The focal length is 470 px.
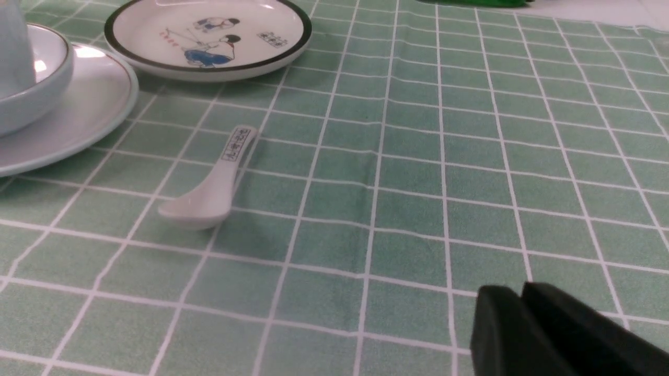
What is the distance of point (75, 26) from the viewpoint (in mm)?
477

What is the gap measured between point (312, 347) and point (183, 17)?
0.393 m

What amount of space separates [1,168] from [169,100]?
0.457ft

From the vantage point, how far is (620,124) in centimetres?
42.4

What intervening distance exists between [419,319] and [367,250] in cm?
5.5

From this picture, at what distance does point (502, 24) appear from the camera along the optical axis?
56.2cm

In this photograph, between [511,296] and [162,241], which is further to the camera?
[162,241]

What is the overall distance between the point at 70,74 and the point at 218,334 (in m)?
0.223

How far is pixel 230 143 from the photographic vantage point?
0.346 metres

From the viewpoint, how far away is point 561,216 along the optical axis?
332 mm

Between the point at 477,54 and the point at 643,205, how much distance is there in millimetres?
234

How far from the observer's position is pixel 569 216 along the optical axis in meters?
0.332

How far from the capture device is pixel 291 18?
491 millimetres

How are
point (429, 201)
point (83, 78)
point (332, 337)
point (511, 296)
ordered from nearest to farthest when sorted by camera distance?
point (511, 296), point (332, 337), point (429, 201), point (83, 78)

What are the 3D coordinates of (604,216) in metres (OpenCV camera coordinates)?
(0.183, 0.014, 0.335)

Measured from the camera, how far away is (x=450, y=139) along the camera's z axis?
15.29 inches

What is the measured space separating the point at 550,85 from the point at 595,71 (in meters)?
0.067

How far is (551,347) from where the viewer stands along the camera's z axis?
0.085 m

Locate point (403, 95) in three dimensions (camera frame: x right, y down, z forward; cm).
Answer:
(5.4, -9.3, 43.2)

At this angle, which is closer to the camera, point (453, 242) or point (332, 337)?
point (332, 337)

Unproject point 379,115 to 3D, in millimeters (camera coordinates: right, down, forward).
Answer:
(30, -70, 406)

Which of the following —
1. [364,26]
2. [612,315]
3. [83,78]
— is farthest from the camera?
[364,26]

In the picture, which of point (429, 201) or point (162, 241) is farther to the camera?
point (429, 201)
